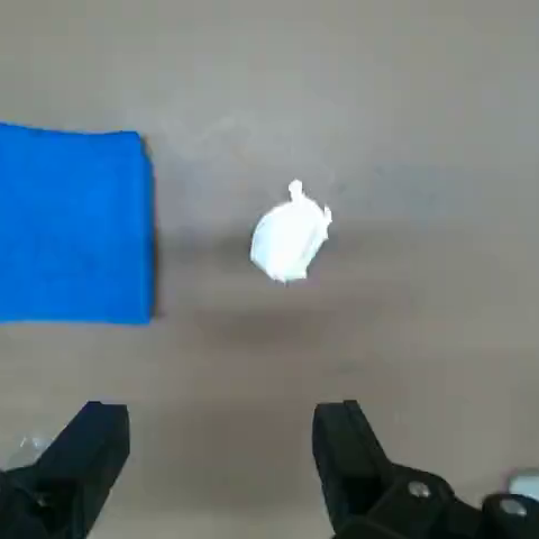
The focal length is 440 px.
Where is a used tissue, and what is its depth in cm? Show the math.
Location: (290, 236)
Opposite edges: (263, 271), (318, 205)
Size in pixels = √((318 - 263)² + (271 - 205)²) = 86 px
True size ≈ 8.0 cm
Depth = focal length × true size / size in pixels = 440 × 8.0 / 86 = 40.9 cm
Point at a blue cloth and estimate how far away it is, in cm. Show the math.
Location: (53, 220)
Opposite edges: (53, 130), (53, 320)
Size in pixels = 320 - 130 = 190 px
True size ≈ 17.8 cm
Depth = focal length × true size / size in pixels = 440 × 17.8 / 190 = 41.2 cm
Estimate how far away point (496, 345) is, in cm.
46.8
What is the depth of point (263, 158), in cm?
42.8
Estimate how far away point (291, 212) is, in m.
0.406
